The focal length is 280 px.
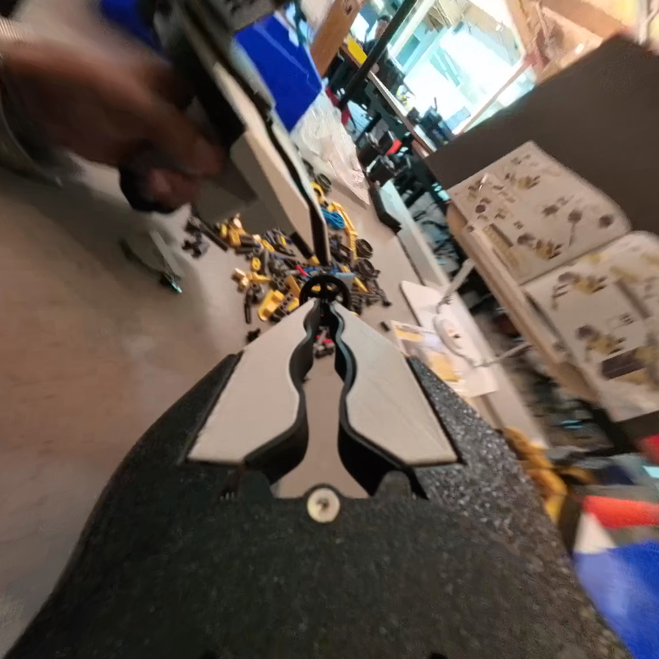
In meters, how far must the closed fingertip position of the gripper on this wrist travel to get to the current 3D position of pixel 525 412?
0.57

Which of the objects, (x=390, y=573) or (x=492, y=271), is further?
(x=492, y=271)

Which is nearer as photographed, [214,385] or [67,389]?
[214,385]

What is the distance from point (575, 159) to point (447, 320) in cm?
27.5

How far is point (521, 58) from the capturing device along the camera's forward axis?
15.399ft

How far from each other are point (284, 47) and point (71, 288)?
0.64m

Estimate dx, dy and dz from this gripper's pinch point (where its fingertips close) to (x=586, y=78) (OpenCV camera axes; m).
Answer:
(0.356, -0.334, 0.231)

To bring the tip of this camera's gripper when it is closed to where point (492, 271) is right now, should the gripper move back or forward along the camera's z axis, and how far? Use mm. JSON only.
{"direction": "forward", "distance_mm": 215}

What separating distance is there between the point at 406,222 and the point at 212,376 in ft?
2.55

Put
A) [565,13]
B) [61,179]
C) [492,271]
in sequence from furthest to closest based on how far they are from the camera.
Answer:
[565,13] > [492,271] > [61,179]

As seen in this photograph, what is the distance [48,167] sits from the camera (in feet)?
0.64

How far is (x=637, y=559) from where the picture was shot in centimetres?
26.6

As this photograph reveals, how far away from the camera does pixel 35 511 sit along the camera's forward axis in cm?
11.8

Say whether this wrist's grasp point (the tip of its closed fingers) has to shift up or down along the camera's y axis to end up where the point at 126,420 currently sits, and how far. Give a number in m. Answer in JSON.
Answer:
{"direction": "down", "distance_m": 0.065}

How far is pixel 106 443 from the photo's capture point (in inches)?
5.63

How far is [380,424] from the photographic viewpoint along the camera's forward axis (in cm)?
7.2

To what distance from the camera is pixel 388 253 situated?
539mm

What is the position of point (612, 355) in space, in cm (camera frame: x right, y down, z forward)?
(30.4, 2.8, 29.7)

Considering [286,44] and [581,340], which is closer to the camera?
[581,340]

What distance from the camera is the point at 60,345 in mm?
152

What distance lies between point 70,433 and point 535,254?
0.47 metres

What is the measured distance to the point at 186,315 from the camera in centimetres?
20.7

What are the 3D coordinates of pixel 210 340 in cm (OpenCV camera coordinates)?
(-9.0, 0.8, 20.9)

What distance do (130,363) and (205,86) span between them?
0.15 metres

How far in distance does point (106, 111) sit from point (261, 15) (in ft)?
0.37

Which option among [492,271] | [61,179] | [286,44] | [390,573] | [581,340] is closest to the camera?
[390,573]

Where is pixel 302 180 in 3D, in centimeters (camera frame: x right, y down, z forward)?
(-1.8, -9.8, 18.0)
